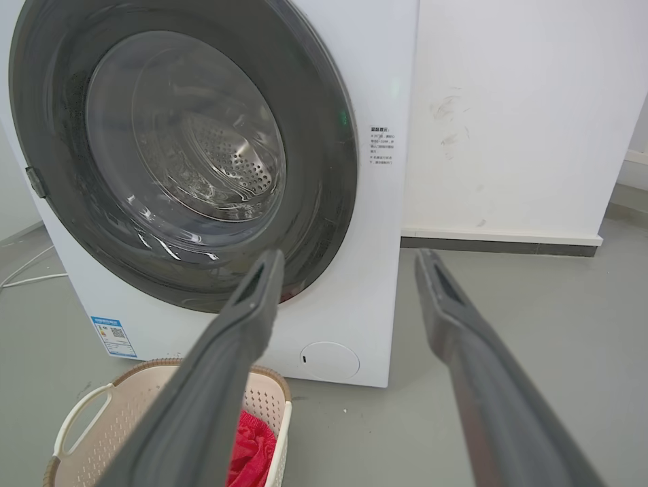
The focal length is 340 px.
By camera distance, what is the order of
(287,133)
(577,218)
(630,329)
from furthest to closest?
1. (577,218)
2. (630,329)
3. (287,133)

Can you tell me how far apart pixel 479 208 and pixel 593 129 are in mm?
364

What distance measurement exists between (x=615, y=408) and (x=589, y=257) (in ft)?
1.94

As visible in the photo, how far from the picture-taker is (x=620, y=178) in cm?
130.7

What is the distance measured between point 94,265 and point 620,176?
5.943 ft

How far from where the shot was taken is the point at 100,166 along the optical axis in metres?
0.53

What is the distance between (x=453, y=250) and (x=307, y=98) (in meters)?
0.90

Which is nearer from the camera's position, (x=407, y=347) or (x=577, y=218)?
(x=407, y=347)

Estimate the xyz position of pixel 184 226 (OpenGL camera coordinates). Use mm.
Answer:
(-240, 29, -585)

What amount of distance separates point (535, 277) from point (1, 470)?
128.7 centimetres

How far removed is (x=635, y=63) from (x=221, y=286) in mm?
1098

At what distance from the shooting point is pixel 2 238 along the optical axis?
46.52 inches

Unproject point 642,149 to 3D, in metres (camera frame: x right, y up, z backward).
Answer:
(1.252, 0.371, -1.223)

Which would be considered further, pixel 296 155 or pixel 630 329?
pixel 630 329

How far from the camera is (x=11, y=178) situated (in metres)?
1.19

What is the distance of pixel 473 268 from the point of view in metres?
1.02

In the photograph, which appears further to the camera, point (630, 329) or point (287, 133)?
point (630, 329)

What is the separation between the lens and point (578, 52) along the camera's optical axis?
784 millimetres

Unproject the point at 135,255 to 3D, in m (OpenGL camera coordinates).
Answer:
(-0.303, -0.018, -0.550)

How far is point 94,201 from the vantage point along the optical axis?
0.53 meters

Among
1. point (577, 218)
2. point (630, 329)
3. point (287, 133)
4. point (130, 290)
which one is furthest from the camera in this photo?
point (577, 218)

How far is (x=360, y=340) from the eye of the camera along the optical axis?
0.59 meters

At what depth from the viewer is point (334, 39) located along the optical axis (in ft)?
1.21
